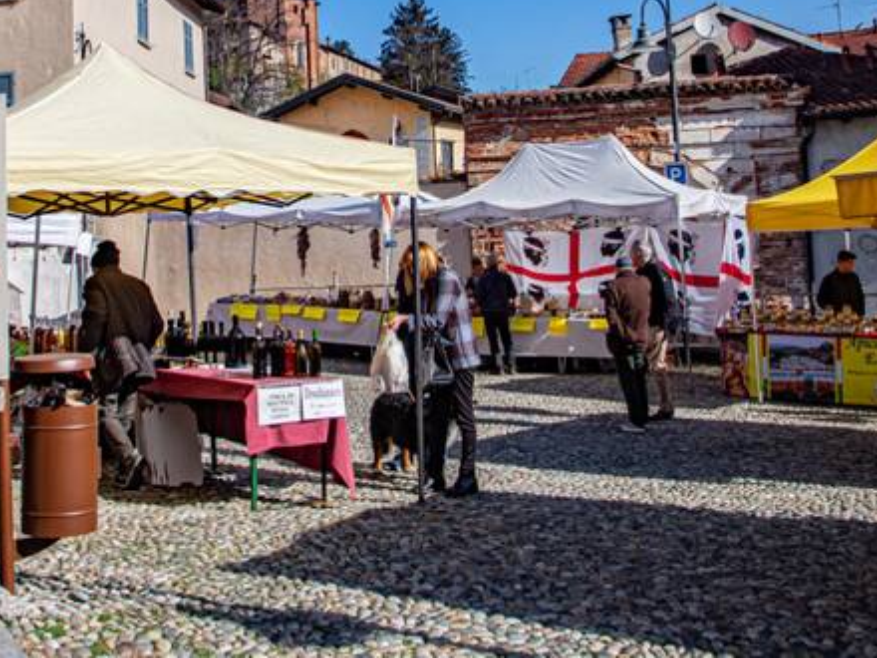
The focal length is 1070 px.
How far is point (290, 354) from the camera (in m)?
7.195
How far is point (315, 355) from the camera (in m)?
7.305
